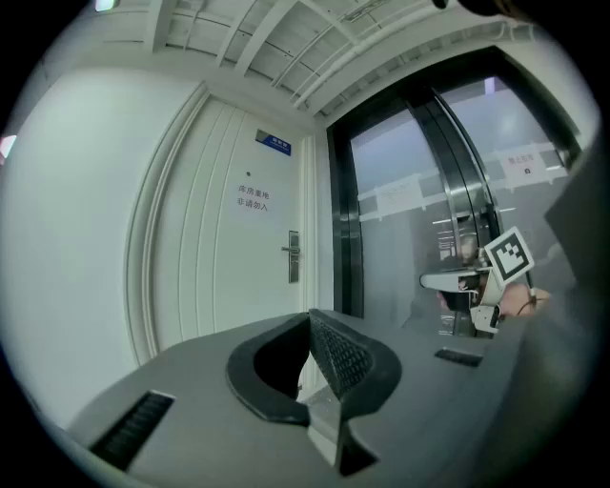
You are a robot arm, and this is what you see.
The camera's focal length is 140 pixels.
Question: how much further back is the surface at [378, 170] compared to the surface at [246, 143]
Answer: The surface at [378, 170] is farther by 0.27 m.

Question: how much further back is the surface at [350, 307] compared to the surface at [300, 288]
Answer: The surface at [350, 307] is farther by 0.17 m.

Question: how much further back is the surface at [211, 333] compared to the surface at [352, 359]
Answer: The surface at [211, 333] is farther by 0.47 m.

